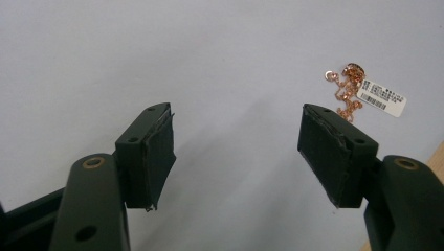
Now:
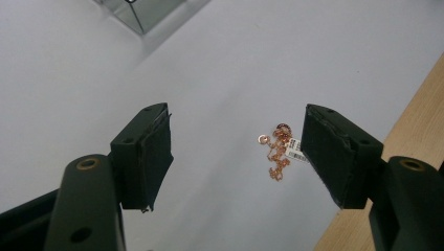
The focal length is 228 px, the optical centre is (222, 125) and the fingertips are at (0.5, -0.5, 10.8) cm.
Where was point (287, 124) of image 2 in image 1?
[358, 65]
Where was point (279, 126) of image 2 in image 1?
[349, 65]
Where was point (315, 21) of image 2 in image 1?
out of view
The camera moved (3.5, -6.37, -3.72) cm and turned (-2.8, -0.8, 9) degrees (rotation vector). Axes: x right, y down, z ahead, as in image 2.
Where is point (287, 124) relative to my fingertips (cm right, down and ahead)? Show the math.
In image 1: (358, 65)
Lens distortion: small
With the camera's turn undone = (358, 65) rotated by (2.8, 0.8, -9) degrees = (352, 31)
Disparity in y = 31 - 124 = -93 px
Pixels from centre = 31 - 125 = -94 px
Depth = (focal length * move down - pixels from centre * move ahead) / disparity = (228 * (-6.37) - (-94) * (-3.72)) / (-93) = (-1452.36 - 349.68) / (-93) = -1802.04 / (-93) = 19.4 cm
Right of the camera = (x - centre x) * depth / focal length = (287 - 222) * 19.4 / 228 = 5.5 cm
Down from the camera = (y - centre y) * depth / focal length = (124 - 125) * 19.4 / 228 = -0.1 cm
Offset = (right, down, depth) - fingertips = (5.5, -0.1, 19.4) - (0.5, -0.5, 10.8) = (5.0, 0.4, 8.6) cm
If I closed now, would that point be between the fingertips? no
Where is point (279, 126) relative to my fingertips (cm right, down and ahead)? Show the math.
In image 1: (349, 65)
Lens distortion: small
With the camera's turn undone = (349, 65) rotated by (2.8, 0.8, -9) degrees = (343, 32)
Disparity in y = 32 - 126 = -94 px
Pixels from centre = 32 - 125 = -93 px
Depth = (focal length * move down - pixels from centre * move ahead) / disparity = (228 * (-6.37) - (-93) * (-3.72)) / (-94) = (-1452.36 - 345.96) / (-94) = -1798.32 / (-94) = 19.1 cm
Right of the camera = (x - centre x) * depth / focal length = (279 - 222) * 19.1 / 228 = 4.8 cm
Down from the camera = (y - centre y) * depth / focal length = (126 - 125) * 19.1 / 228 = 0.1 cm
Offset = (right, down, depth) - fingertips = (4.8, 0.1, 19.1) - (0.5, -0.5, 10.8) = (4.3, 0.6, 8.3) cm
If I closed now, would that point be between the fingertips? no
